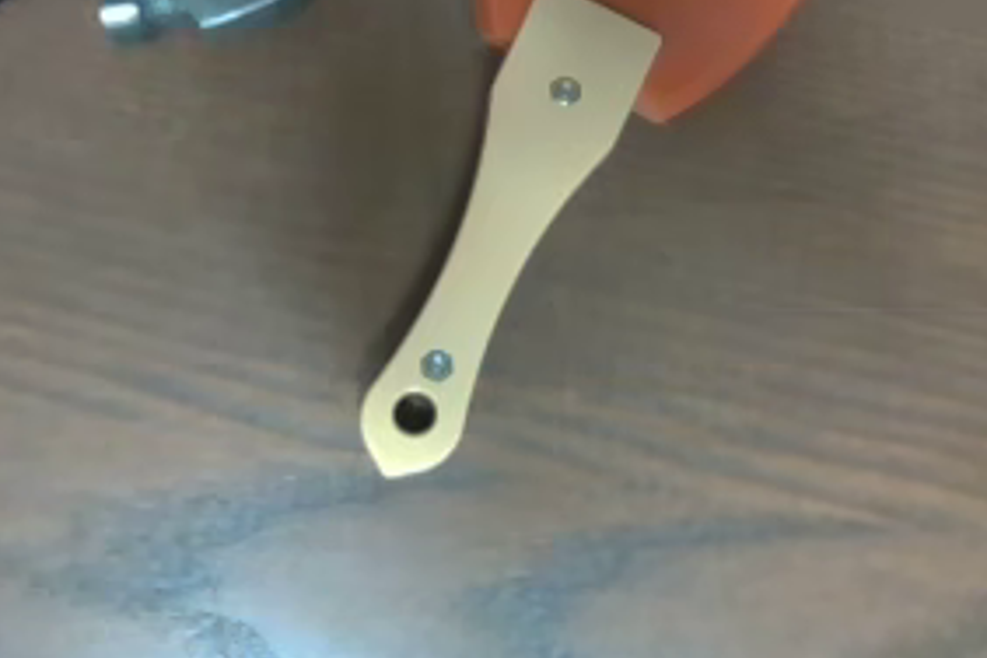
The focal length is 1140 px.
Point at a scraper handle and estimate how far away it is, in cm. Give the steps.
Position in the image: (572, 78)
Endpoints: (382, 474), (604, 10)
Size in pixels = sqrt((604 - 382)**2 + (474 - 10)**2) = 514 px
Real size ~ 12.7 cm
Distance from the camera = focal length * real size / size in pixels = 1140 * 12.7 / 514 = 28.2 cm
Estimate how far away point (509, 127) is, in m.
0.28
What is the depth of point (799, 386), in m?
0.30
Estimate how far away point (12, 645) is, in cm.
27.2
